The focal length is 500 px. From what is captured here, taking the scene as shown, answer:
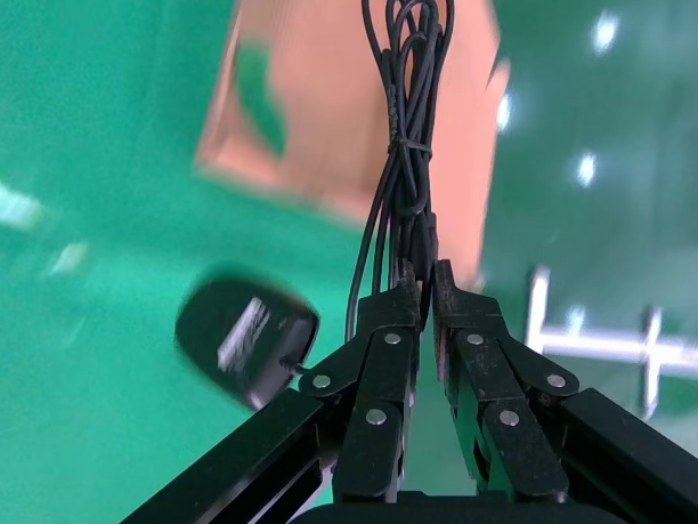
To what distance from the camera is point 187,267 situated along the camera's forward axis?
33.8 centimetres

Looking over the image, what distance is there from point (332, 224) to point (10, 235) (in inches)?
8.17

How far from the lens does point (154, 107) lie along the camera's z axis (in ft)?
1.098

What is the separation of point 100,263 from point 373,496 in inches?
11.33

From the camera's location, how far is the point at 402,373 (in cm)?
10.1

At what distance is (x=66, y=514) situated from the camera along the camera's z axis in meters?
0.293

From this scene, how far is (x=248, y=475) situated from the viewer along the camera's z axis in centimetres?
7.9

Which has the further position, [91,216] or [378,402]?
[91,216]

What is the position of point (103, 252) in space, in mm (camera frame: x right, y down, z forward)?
(-148, -5, 314)

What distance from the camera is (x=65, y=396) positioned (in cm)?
29.8

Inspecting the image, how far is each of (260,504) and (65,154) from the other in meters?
0.290

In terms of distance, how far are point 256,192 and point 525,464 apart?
31.9 centimetres

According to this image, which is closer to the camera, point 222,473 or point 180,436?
point 222,473

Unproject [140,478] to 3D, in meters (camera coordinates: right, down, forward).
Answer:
(-0.127, 0.134, 0.315)

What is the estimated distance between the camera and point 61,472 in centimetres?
29.3

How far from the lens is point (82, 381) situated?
0.993 feet
